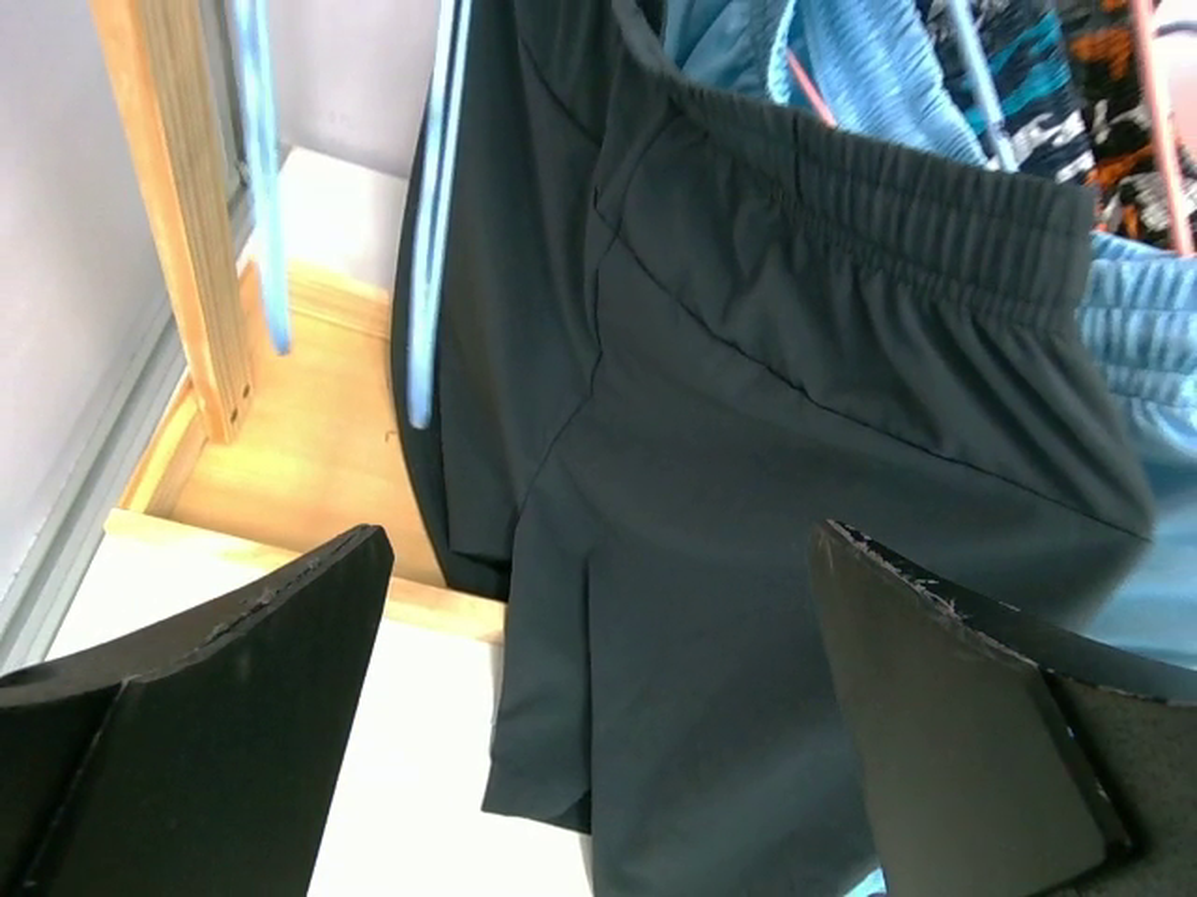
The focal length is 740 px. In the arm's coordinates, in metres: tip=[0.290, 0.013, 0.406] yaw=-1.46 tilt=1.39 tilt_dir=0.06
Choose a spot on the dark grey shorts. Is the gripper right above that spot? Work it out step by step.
Dark grey shorts: at (788, 430)
Spot straight below the gripper: (433, 744)
Offset right in the picture: about 0.092 m
Offset up in the picture: about 0.075 m
Picture right, in the arm's axes = (cos(yaw), sin(yaw)) = (cos(-1.46), sin(-1.46)) = (0.111, -0.994)
Picture up, in the arm's axes = (-sin(yaw), cos(yaw)) = (0.994, 0.111)
Move = offset right * picture right + offset up * picture up = 0.092 * (0.111, -0.994) + 0.075 * (0.994, 0.111) = (0.085, -0.083) m
New position = tip + move = (0.290, 0.013) + (0.085, -0.083) = (0.375, -0.070) m
Length of the move = sqrt(0.085^2 + (-0.083)^2) = 0.119 m
Lined up (within 0.02 m)? 0.119 >= 0.02, so no
